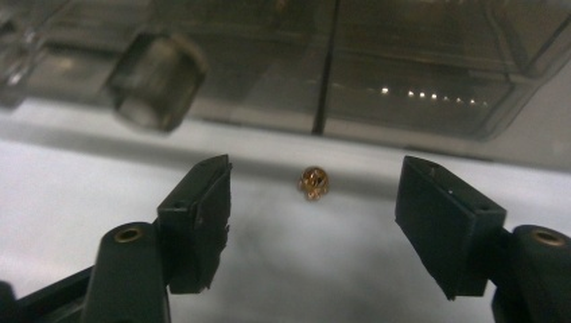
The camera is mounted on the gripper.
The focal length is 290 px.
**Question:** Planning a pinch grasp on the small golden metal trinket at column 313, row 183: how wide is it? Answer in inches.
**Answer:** 0.5

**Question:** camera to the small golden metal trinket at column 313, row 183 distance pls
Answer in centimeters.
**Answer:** 12.1

